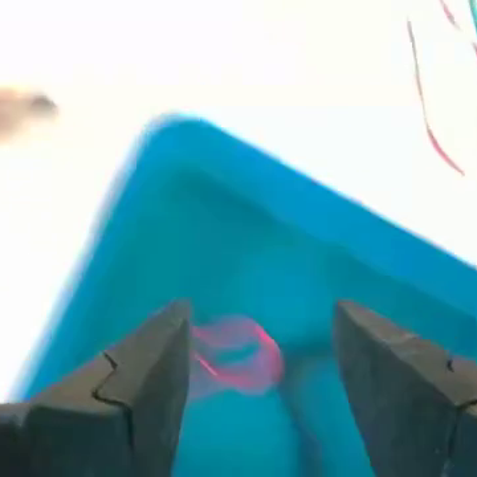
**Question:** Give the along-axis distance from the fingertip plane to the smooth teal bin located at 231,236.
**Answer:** About 12.3 centimeters along the axis.

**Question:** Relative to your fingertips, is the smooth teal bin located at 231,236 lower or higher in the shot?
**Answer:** In the shot, the smooth teal bin located at 231,236 appears higher than the fingertips.

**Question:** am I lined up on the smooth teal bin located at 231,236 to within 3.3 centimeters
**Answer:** yes

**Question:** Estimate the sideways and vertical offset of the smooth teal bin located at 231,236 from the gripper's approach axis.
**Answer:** The gripper should go 0.7 centimeters left and 2.1 centimeters down.

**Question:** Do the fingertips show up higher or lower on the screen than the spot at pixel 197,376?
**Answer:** In the picture, the fingertips appear higher than the spot at pixel 197,376.

